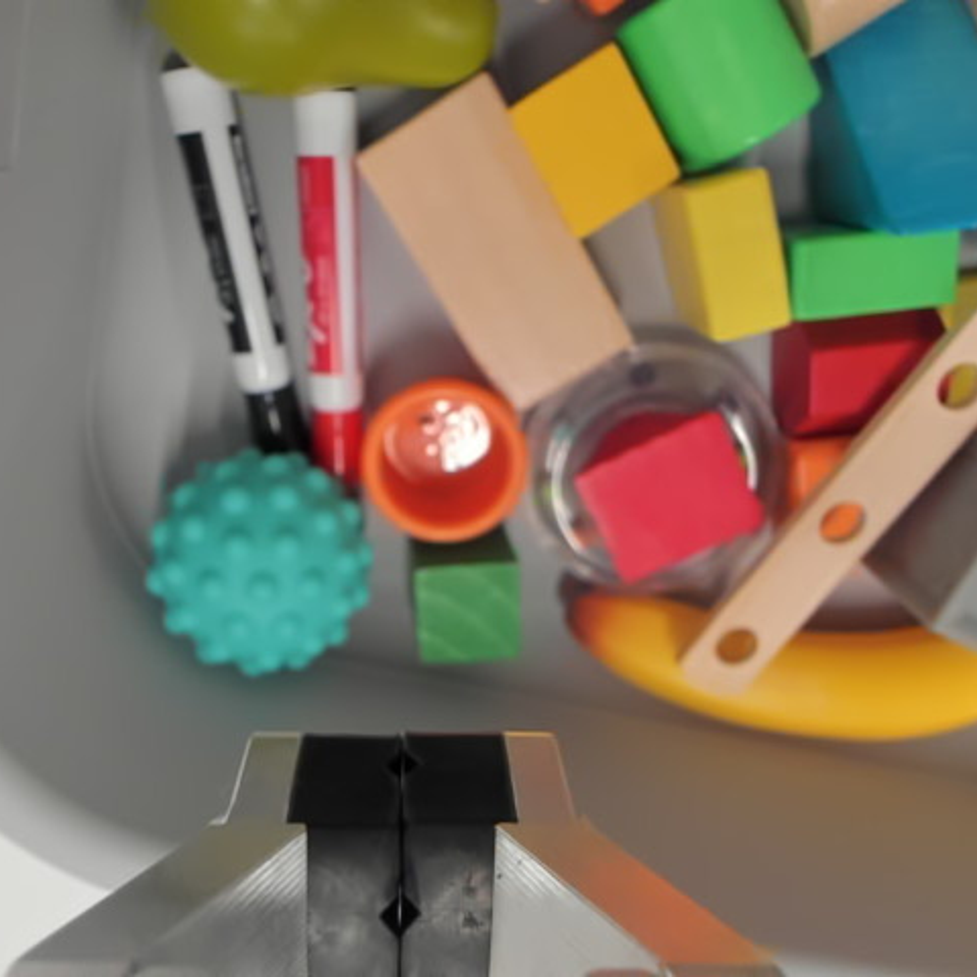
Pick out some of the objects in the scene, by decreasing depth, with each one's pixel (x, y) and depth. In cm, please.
orange cup: [444, 461], 34.3 cm
clear glass jar: [678, 369], 32.9 cm
green wooden block: [467, 597], 32.2 cm
red block: [660, 491], 31.3 cm
red block: [829, 375], 30.5 cm
natural wood block: [461, 188], 29.8 cm
red marker: [326, 123], 29.7 cm
black marker: [208, 131], 29.2 cm
teal spiky ball: [263, 562], 28.9 cm
green wooden block: [835, 271], 28.8 cm
natural wood block: [591, 131], 28.6 cm
natural wood block: [719, 235], 28.4 cm

